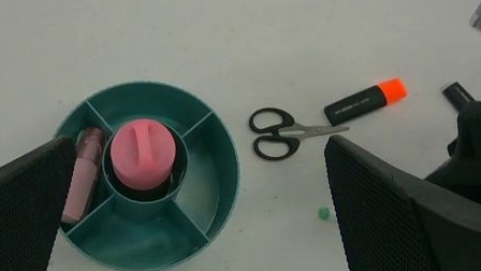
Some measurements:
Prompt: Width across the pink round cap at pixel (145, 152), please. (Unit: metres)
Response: 0.041 m

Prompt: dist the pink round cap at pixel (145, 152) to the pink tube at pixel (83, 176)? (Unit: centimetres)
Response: 8.4 cm

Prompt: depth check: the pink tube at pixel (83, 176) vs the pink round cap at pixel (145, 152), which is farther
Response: the pink tube

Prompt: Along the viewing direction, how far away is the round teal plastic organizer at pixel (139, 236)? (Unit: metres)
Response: 0.361 m

